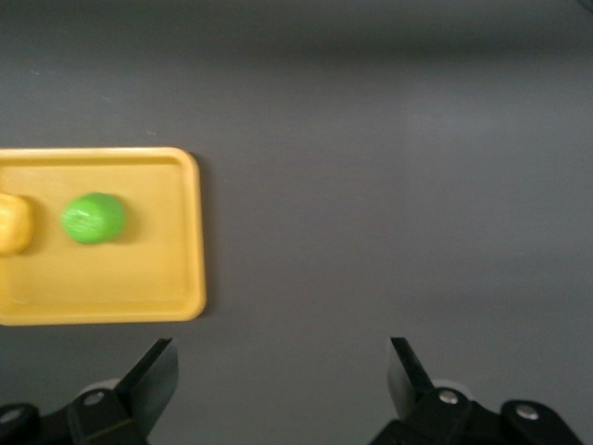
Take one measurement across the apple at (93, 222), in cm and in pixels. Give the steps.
Actual size ~ 7.5 cm
Edges: (93, 193), (93, 244)
Size in pixels = 244 - 193 = 51 px
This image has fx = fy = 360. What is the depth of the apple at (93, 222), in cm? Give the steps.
Distance from the camera = focal length * actual size / size in pixels = 360 * 7.5 / 51 = 52.9 cm
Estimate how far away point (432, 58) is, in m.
0.547
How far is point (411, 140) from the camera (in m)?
0.564
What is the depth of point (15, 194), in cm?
54.4
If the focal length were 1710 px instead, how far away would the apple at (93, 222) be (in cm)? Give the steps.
Distance from the camera = focal length * actual size / size in pixels = 1710 * 7.5 / 51 = 251.5 cm
